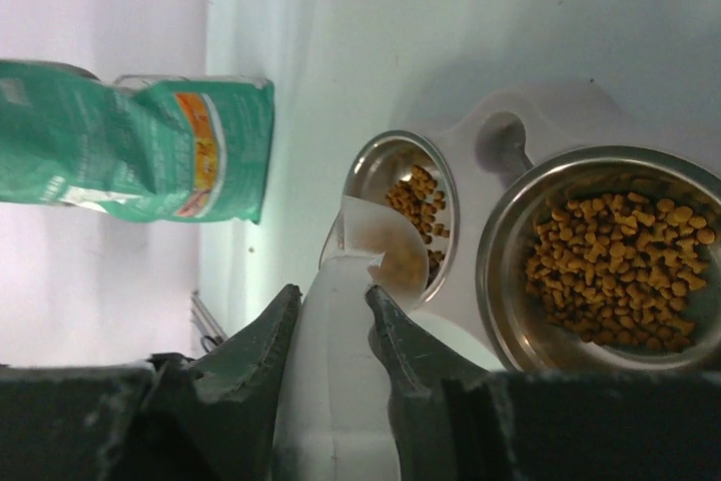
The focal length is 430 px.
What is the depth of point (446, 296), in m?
0.279
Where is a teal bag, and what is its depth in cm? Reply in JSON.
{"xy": [149, 154], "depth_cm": 46.1}
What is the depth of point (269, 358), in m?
0.085
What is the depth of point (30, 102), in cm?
38.4
